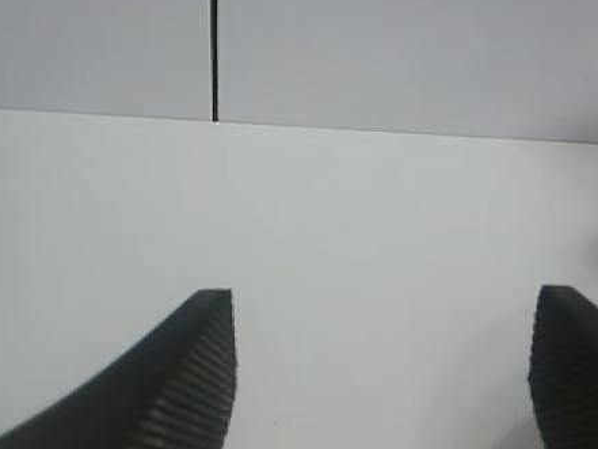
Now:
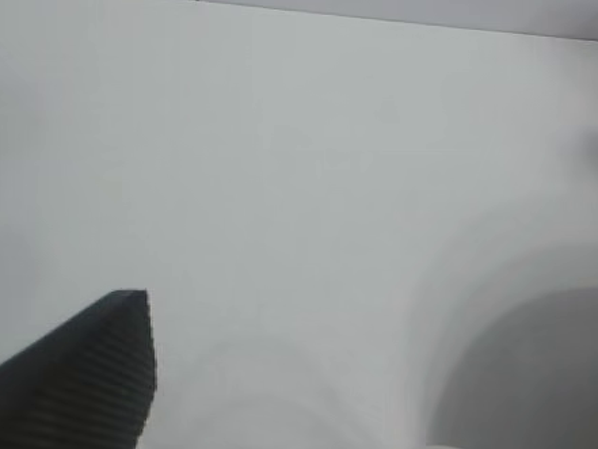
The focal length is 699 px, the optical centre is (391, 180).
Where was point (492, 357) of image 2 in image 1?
out of view
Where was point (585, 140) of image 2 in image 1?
[587, 243]
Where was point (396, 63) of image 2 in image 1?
[402, 173]
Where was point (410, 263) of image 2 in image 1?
[417, 376]
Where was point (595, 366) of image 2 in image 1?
out of view
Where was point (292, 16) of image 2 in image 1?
[302, 132]
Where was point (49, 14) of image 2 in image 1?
[75, 140]
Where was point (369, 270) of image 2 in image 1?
[377, 384]
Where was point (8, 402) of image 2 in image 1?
on the gripper
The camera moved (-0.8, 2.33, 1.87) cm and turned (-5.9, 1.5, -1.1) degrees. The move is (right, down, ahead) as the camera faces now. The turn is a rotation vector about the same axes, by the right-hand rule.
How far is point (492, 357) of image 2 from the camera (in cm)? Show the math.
Same point in image 1: out of view, so can't triangulate
Depth ≈ 36.9 cm
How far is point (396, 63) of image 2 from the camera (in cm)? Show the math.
Same point in image 1: (402, 173)
Lens distortion: small
Without the rotation = (402, 173) rotated by (5.9, -1.5, 1.1) degrees = (385, 101)
Parallax in y = 101 − 63 = 38 px
Pixels from centre = 101 − 180 = -79 px
Depth = (focal length × move down − pixels from centre × move ahead) / parallax = (699 × 2.33 − (-79) × 1.87) / 38 = (1628.67 − (-147.73)) / 38 = 1776.4 / 38 = 46.7 cm
